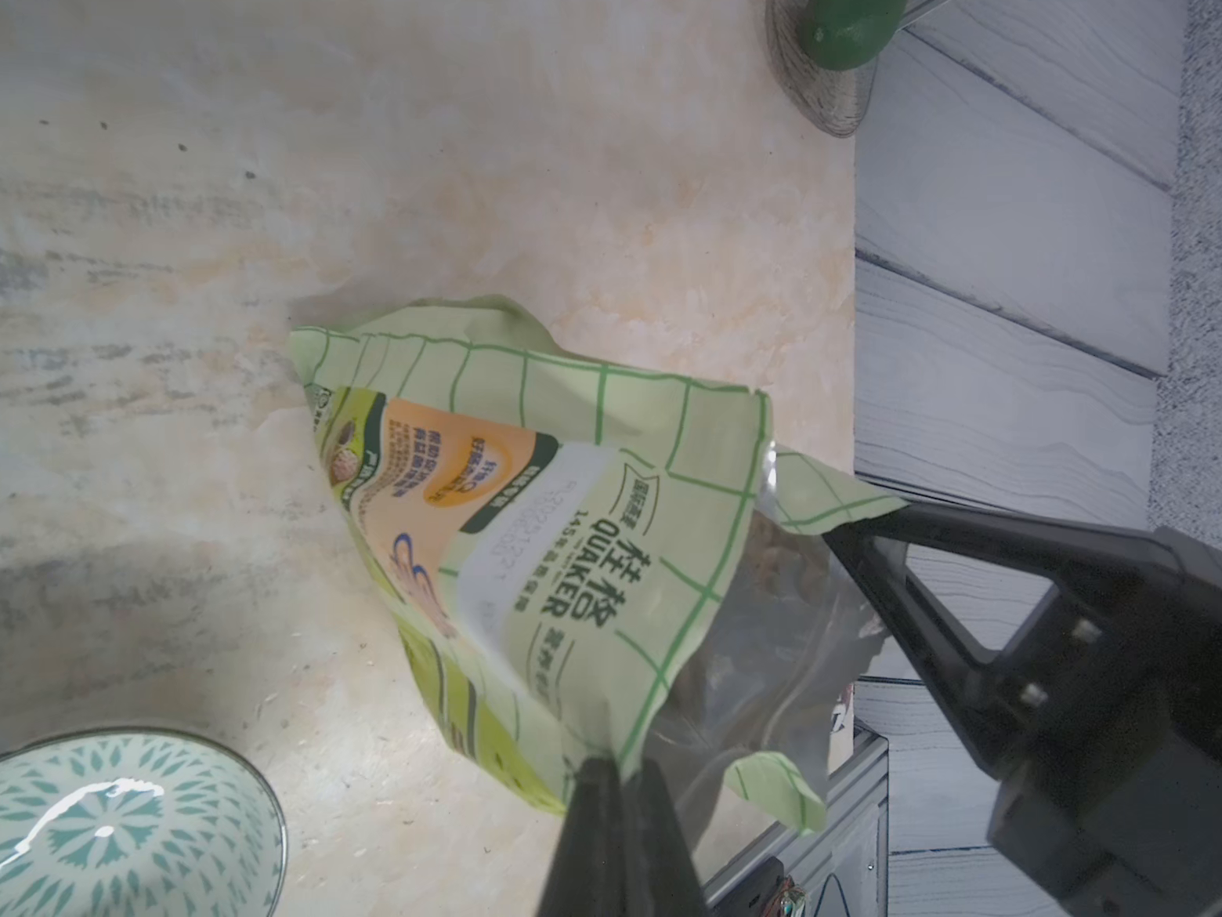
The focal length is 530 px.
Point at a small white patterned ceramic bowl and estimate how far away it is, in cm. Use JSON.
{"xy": [124, 824], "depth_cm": 21.0}
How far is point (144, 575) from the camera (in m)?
0.215
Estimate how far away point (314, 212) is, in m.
0.240
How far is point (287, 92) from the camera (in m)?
0.230
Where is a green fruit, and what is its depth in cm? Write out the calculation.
Location: (855, 10)
Edge pixels: (800, 23), (898, 23)
Apparent size = 898 - 800 = 98 px
Actual size ≈ 7.2 cm
Depth = focal length · actual size / apparent size = 530 · 7.2 / 98 = 38.9 cm
